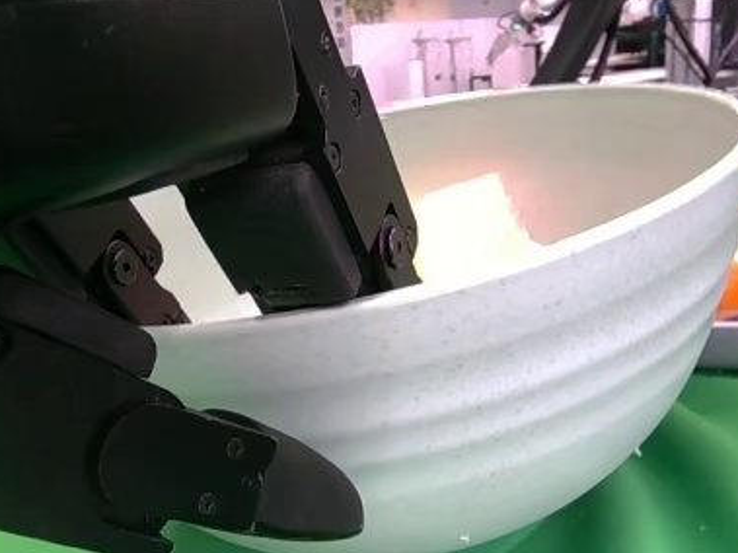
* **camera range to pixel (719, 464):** 0.23 m
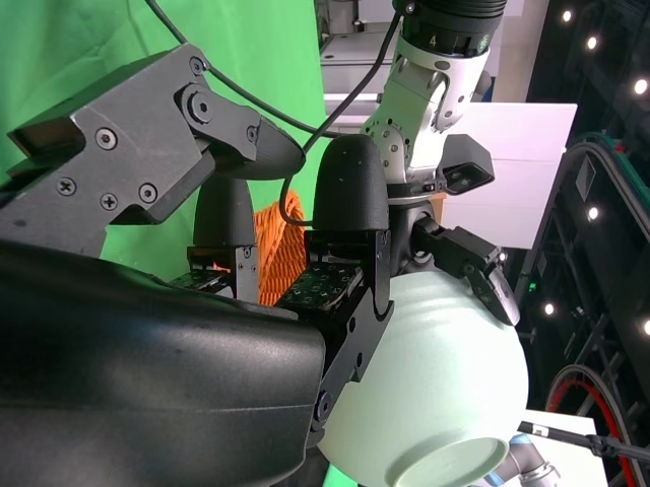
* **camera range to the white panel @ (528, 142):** 2.42 m
